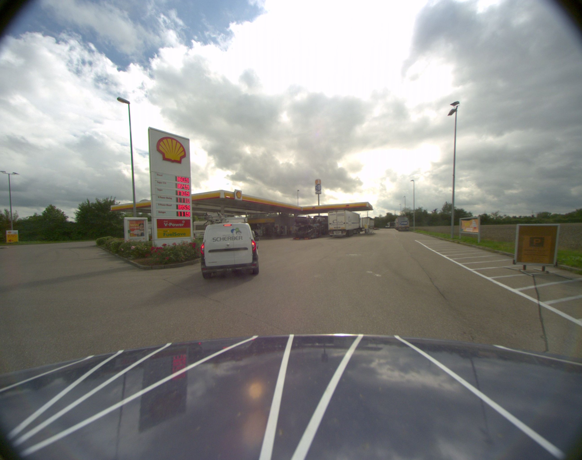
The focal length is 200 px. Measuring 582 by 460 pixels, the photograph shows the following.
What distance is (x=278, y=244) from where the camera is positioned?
20328 millimetres

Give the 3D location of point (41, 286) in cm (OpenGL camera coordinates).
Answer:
(-850, -182, -692)

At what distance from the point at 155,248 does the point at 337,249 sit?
11168 mm

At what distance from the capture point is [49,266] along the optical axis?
11055 mm

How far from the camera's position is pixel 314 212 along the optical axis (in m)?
48.9

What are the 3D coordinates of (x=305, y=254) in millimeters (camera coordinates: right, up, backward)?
(827, -1386, -12560)

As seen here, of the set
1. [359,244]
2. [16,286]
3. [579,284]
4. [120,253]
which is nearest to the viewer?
[579,284]

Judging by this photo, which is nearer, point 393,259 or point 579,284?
point 579,284

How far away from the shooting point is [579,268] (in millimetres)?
6339

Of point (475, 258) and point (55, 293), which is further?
point (475, 258)

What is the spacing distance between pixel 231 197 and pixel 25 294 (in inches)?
700

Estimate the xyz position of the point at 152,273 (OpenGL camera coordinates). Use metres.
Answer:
(-6.04, -1.77, -8.85)

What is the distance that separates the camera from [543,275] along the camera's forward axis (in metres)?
6.18

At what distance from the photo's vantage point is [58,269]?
1008cm

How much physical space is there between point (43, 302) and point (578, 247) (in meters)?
19.2

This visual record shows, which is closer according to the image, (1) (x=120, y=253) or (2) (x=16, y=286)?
(2) (x=16, y=286)

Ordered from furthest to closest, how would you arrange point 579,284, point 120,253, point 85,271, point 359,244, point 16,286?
point 359,244
point 120,253
point 85,271
point 16,286
point 579,284

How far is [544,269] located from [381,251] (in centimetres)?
697

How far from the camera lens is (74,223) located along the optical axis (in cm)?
4404

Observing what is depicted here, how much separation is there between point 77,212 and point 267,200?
45.1 metres

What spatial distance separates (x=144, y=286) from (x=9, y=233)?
51.2m

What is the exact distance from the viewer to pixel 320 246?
56.5 ft

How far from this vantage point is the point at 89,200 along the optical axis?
149 ft
